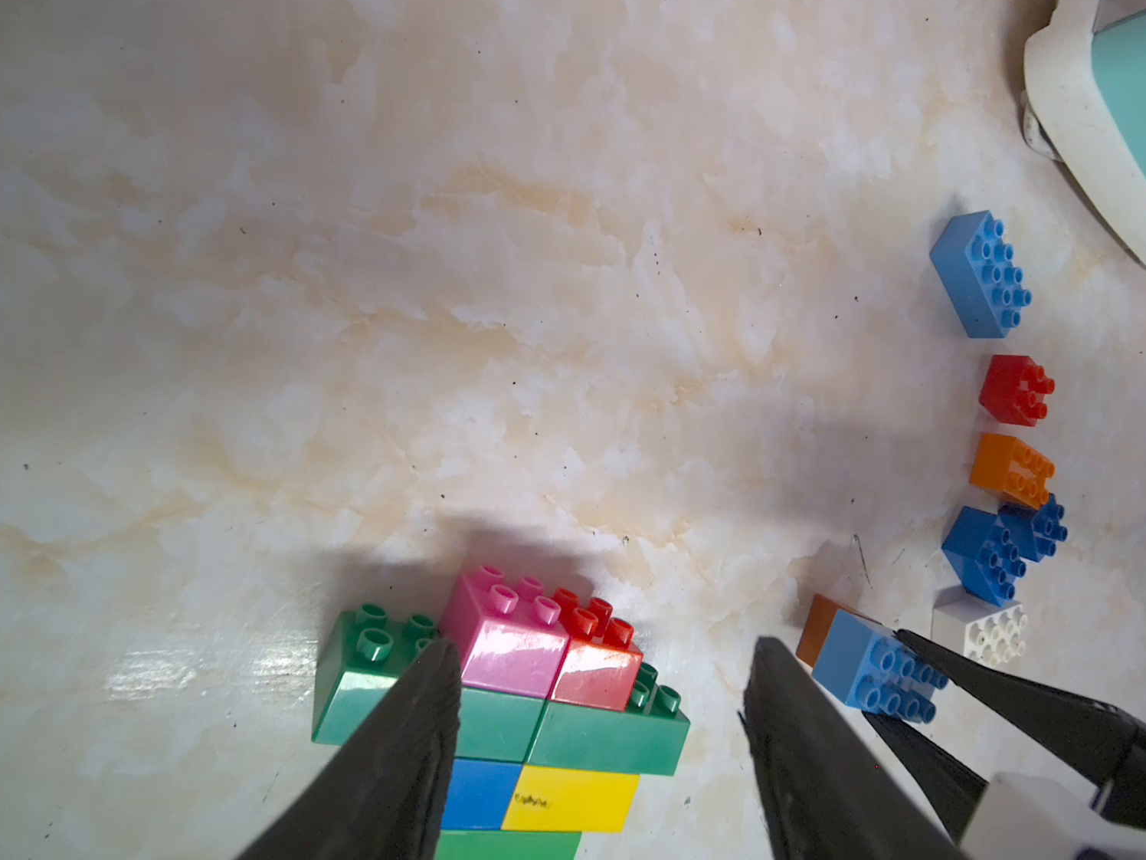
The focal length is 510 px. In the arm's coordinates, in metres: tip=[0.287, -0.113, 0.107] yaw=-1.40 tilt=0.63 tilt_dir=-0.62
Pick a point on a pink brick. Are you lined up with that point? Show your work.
Pink brick: at (502, 625)
Going straight down, the gripper lands at: (472, 526)
Error right in the image ~ 0.001 m
Error up in the image ~ -0.019 m
Image right, in the arm's axes = (cos(yaw), sin(yaw)) = (cos(-1.40), sin(-1.40)) = (0.170, -0.985)
Image up, in the arm's axes = (-sin(yaw), cos(yaw)) = (0.985, 0.170)
Move = error right * image right + error up * image up = 0.001 * (0.170, -0.985) + (-0.019) * (0.985, 0.170) = (-0.019, -0.004) m
Goal = tip + move = (0.287, -0.113) + (-0.019, -0.004) = (0.268, -0.117) m
Length of the move = sqrt((-0.019)**2 + (-0.004)**2) = 0.019 m
Lined up (within 0.02 m)? 0.019 < 0.02, so yes
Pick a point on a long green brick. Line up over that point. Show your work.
Long green brick: at (584, 736)
Going straight down, the gripper lands at: (472, 526)
Error right in the image ~ 0.029 m
Error up in the image ~ -0.062 m
Image right, in the arm's axes = (cos(yaw), sin(yaw)) = (cos(-1.40), sin(-1.40)) = (0.170, -0.985)
Image up, in the arm's axes = (-sin(yaw), cos(yaw)) = (0.985, 0.170)
Move = error right * image right + error up * image up = 0.029 * (0.170, -0.985) + (-0.062) * (0.985, 0.170) = (-0.056, -0.039) m
Goal = tip + move = (0.287, -0.113) + (-0.056, -0.039) = (0.231, -0.152) m
Length of the move = sqrt((-0.056)**2 + (-0.039)**2) = 0.068 m
Lined up before moving (within 0.02 m)? 0.068 >= 0.02, so no
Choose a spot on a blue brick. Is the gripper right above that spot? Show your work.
Blue brick: at (972, 257)
Going straight down, the gripper lands at: (472, 526)
Error right in the image ~ 0.266 m
Error up in the image ~ 0.104 m
Image right, in the arm's axes = (cos(yaw), sin(yaw)) = (cos(-1.40), sin(-1.40)) = (0.170, -0.985)
Image up, in the arm's axes = (-sin(yaw), cos(yaw)) = (0.985, 0.170)
Move = error right * image right + error up * image up = 0.266 * (0.170, -0.985) + 0.104 * (0.985, 0.170) = (0.148, -0.244) m
Goal = tip + move = (0.287, -0.113) + (0.148, -0.244) = (0.435, -0.357) m
Length of the move = sqrt(0.148**2 + (-0.244)**2) = 0.285 m
Lined up (within 0.02 m)? 0.285 >= 0.02, so no
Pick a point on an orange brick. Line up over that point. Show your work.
Orange brick: at (1013, 471)
Going straight down, the gripper lands at: (472, 526)
Error right in the image ~ 0.323 m
Error up in the image ~ -0.011 m, after correcting for the viewing angle (in raw pixels, the point is above the landing spot)
Image right, in the arm's axes = (cos(yaw), sin(yaw)) = (cos(-1.40), sin(-1.40)) = (0.170, -0.985)
Image up, in the arm's axes = (-sin(yaw), cos(yaw)) = (0.985, 0.170)
Move = error right * image right + error up * image up = 0.323 * (0.170, -0.985) + (-0.011) * (0.985, 0.170) = (0.044, -0.320) m
Goal = tip + move = (0.287, -0.113) + (0.044, -0.320) = (0.331, -0.433) m
Length of the move = sqrt(0.044**2 + (-0.320)**2) = 0.323 m
Lined up before moving (within 0.02 m)? 0.323 >= 0.02, so no
